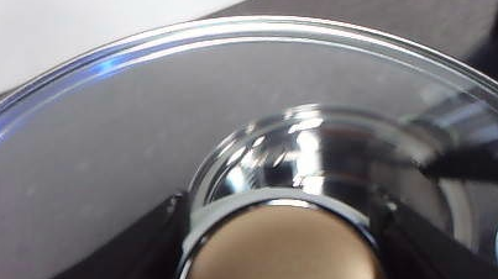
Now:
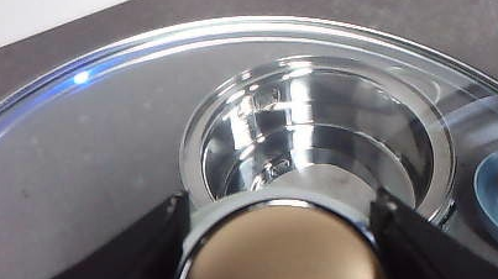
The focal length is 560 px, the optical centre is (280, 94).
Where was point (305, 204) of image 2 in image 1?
moved
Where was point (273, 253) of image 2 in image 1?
moved
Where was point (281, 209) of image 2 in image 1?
moved
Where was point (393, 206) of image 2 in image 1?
on the gripper
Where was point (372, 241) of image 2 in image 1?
on the gripper
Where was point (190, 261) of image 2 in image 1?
on the gripper
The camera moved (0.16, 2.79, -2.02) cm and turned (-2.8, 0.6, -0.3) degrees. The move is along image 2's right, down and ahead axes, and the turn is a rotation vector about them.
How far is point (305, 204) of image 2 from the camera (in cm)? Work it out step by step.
Same point in image 1: it moved, so can't triangulate
Depth ≈ 10.8 cm
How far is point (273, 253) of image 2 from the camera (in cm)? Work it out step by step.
Same point in image 1: it moved, so can't triangulate
Depth ≈ 10.3 cm
